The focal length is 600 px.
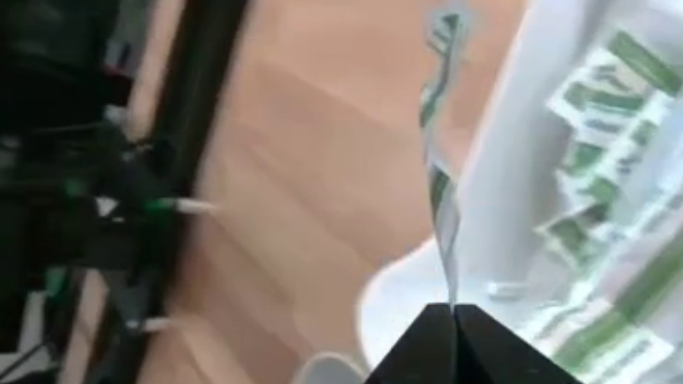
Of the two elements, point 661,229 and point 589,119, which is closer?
point 661,229

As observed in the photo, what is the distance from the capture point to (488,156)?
0.20 m

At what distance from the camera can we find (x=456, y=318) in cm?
9.5

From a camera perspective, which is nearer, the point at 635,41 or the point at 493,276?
the point at 635,41

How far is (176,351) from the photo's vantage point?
1.621 ft

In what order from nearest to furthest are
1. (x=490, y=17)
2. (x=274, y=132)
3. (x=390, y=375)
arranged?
(x=390, y=375) < (x=490, y=17) < (x=274, y=132)

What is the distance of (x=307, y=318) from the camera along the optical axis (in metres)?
0.35

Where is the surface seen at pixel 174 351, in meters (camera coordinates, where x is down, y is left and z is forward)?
(0.131, 0.134, 0.497)

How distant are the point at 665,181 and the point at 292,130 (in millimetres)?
262

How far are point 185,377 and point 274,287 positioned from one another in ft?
0.47

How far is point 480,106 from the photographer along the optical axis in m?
0.27

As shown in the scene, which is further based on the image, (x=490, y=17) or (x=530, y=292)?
(x=490, y=17)

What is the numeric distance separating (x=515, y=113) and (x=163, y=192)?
1.135ft

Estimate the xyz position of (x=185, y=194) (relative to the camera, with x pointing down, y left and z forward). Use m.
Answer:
(0.003, 0.122, 0.493)

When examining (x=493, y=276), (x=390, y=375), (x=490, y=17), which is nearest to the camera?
(x=390, y=375)

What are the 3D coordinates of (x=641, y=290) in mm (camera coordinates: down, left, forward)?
(28, -85, 159)

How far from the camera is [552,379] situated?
71 mm

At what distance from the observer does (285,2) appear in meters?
0.42

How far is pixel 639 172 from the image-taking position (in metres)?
0.17

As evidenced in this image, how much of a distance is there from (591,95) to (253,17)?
0.32 meters

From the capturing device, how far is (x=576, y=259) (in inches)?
6.99

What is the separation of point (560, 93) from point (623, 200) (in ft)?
0.14
